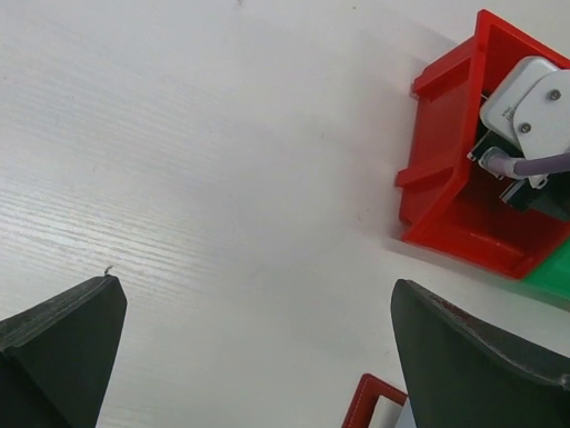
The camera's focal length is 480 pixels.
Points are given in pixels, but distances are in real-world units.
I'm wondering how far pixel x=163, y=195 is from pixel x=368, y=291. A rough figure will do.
About 17 cm.
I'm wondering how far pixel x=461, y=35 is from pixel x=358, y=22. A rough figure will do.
About 12 cm.
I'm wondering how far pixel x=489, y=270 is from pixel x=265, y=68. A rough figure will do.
About 24 cm.
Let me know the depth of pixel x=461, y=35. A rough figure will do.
About 46 cm.
